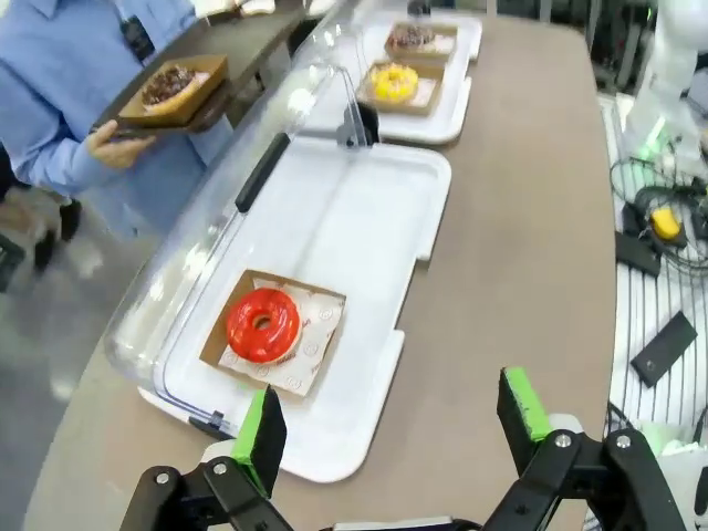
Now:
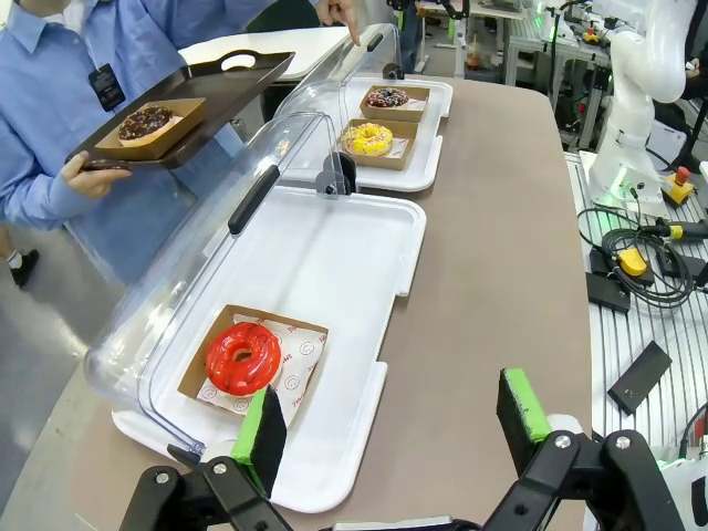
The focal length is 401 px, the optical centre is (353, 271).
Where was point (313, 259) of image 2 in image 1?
[333, 217]
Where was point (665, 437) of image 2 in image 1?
[683, 415]
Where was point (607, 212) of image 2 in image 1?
[642, 167]
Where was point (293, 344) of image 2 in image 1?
[312, 309]
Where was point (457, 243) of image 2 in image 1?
[483, 201]
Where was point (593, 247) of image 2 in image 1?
[626, 203]
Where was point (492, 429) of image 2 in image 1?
hidden
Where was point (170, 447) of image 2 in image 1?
[191, 419]
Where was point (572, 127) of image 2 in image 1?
[609, 65]
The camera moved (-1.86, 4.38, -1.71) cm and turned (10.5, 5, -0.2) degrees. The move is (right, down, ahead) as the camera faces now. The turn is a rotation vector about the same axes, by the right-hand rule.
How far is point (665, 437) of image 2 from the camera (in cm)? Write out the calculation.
Match in image 1: (683, 415)
Lens distortion: too large to triangulate
Depth by eye ~ 46.9 cm
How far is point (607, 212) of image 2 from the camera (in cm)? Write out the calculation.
Match in image 1: (642, 167)
Lens distortion: too large to triangulate
Depth by eye ~ 81.2 cm
